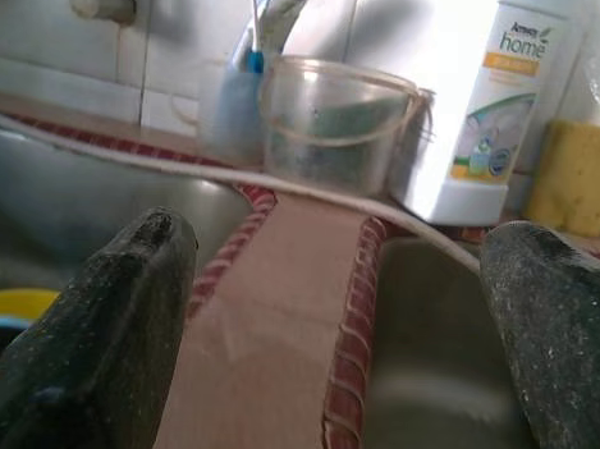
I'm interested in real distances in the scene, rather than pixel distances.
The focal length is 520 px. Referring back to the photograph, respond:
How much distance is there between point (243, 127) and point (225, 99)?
28mm

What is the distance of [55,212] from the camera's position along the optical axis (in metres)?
0.459

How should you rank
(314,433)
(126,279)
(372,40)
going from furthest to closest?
(372,40) → (314,433) → (126,279)

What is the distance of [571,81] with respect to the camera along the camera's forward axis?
0.435 metres

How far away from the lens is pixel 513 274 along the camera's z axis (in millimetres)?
90

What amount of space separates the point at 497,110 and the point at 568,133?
0.099 metres

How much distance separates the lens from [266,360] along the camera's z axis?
210 millimetres

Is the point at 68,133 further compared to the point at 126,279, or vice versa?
the point at 68,133

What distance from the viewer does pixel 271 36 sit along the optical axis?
40.9cm

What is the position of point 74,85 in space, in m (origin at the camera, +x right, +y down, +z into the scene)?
(-0.230, -0.142, 0.516)

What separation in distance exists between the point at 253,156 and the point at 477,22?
207mm

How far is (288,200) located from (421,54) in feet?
0.617

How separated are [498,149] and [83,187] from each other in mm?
344

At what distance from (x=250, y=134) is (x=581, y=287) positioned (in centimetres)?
38.7

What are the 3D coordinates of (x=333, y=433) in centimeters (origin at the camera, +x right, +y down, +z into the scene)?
(1.1, 7.2, 17.8)

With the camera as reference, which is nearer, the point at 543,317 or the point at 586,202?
the point at 543,317

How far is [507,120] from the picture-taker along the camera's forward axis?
375mm

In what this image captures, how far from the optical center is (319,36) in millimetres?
462

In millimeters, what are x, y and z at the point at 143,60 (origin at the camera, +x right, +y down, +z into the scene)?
(-153, -161, 496)

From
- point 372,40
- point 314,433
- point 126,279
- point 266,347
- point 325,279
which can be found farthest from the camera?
point 372,40

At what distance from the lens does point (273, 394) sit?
191 mm

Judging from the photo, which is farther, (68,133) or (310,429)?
(68,133)

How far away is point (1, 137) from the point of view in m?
0.447
